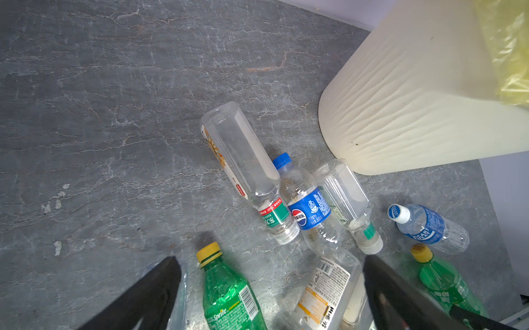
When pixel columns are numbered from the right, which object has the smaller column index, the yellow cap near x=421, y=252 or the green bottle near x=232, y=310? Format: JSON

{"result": "the yellow cap"}

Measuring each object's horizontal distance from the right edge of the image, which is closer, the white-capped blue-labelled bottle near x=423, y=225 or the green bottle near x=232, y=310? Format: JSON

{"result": "the white-capped blue-labelled bottle"}

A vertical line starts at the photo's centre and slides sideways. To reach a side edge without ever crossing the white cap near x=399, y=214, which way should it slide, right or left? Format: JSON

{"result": "left"}

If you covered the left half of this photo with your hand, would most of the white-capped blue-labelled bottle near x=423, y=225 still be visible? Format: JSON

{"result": "yes"}

